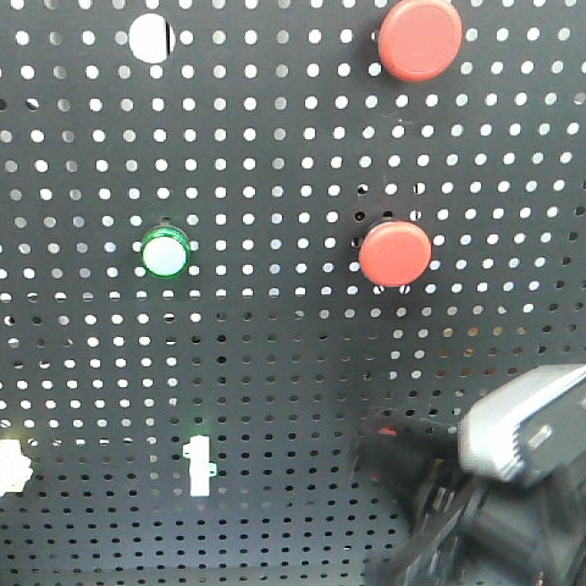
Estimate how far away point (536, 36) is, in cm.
30.4
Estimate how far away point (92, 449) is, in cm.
40.8
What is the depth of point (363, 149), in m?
0.323
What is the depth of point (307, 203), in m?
0.335
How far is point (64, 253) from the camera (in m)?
0.342
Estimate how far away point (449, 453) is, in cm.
35.4
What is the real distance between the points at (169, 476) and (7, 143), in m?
0.244
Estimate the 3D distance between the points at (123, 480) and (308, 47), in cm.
30.4
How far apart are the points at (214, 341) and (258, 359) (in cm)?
3.1
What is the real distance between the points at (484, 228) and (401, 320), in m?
0.072
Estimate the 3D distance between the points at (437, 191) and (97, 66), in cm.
19.5
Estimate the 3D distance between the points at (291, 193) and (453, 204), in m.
0.094
